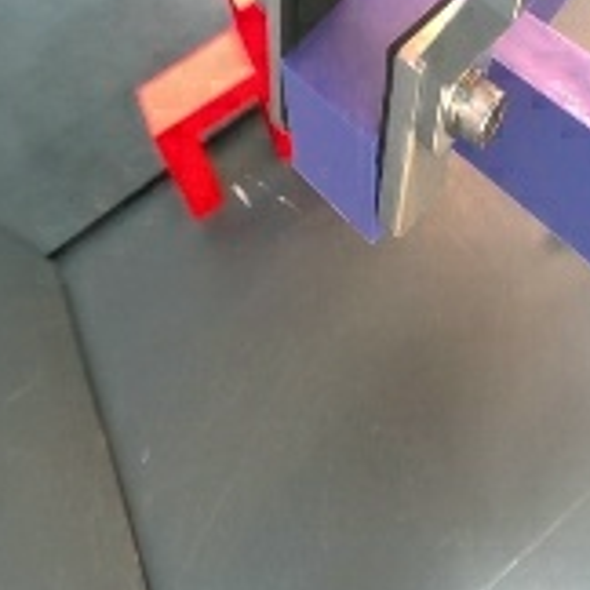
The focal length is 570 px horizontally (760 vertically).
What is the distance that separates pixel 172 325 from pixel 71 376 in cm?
6.1

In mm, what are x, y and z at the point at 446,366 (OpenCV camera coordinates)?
(81, 28, 303)

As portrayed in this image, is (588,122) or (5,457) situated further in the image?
(5,457)

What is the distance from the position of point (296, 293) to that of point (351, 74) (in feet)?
0.654

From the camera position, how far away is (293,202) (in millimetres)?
357

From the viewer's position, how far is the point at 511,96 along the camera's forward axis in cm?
14.0

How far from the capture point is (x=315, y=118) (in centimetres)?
14.6

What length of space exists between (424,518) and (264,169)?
0.620ft

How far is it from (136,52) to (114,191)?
6.8 cm

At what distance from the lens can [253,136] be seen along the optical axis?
15.02 inches

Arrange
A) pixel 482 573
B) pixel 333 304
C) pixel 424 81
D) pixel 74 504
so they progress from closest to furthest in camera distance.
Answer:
1. pixel 424 81
2. pixel 482 573
3. pixel 74 504
4. pixel 333 304

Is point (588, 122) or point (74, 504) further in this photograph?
point (74, 504)

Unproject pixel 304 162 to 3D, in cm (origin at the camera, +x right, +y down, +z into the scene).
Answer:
(0.3, -2.8, 16.1)

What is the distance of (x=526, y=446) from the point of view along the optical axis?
0.281 meters

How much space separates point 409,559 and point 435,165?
0.184 metres

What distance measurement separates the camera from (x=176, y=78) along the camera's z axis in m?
0.319

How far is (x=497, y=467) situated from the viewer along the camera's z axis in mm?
281

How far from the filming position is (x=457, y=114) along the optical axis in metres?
0.113

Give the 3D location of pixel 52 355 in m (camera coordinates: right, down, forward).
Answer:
(-0.138, 0.026, 0.332)

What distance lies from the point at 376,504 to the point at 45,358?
0.194 metres

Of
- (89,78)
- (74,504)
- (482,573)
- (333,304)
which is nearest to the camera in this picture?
(482,573)

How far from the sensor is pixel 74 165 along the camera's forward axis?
36.7cm

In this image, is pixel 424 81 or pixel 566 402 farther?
pixel 566 402
